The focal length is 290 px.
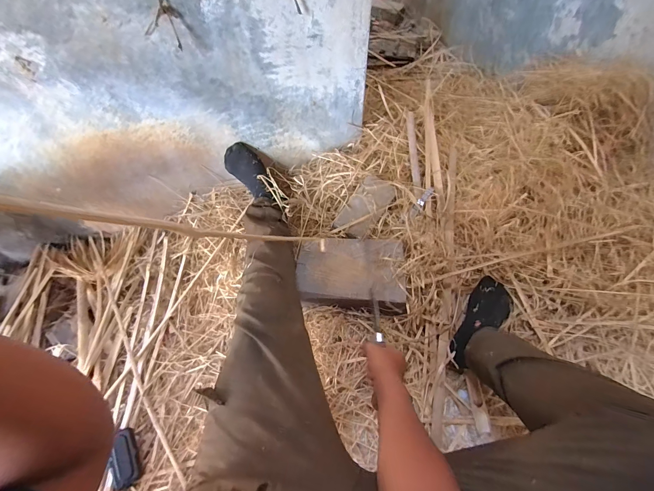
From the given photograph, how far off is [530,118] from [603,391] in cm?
75.4

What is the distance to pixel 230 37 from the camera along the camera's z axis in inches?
24.63

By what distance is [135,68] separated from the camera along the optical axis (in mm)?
621

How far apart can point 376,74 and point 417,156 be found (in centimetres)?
67.6

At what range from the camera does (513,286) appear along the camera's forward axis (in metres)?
0.740

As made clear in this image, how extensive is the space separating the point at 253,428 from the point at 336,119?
31.59 inches

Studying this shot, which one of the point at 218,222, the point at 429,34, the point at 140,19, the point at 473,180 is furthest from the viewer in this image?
the point at 429,34

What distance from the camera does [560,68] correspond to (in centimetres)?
85.8

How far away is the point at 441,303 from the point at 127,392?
0.794 meters

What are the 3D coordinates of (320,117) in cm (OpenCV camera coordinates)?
(-2.0, -37.4, 85.8)

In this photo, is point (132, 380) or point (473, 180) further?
point (473, 180)

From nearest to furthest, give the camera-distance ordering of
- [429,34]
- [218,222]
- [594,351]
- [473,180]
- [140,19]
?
[140,19] < [594,351] < [473,180] < [218,222] < [429,34]

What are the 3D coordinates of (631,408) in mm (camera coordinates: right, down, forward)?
(330, 177, 319)

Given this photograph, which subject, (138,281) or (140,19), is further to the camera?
(138,281)

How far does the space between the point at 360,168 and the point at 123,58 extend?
63.1cm

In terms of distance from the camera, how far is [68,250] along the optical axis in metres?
0.895

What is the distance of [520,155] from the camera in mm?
773

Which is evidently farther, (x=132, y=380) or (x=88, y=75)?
(x=132, y=380)

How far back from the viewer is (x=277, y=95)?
0.762 meters

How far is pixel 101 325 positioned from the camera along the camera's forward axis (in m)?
0.784

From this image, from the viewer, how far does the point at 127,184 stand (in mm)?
836

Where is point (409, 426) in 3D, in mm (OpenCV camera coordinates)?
(106, 233, 379)

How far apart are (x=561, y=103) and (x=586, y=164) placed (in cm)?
19.6
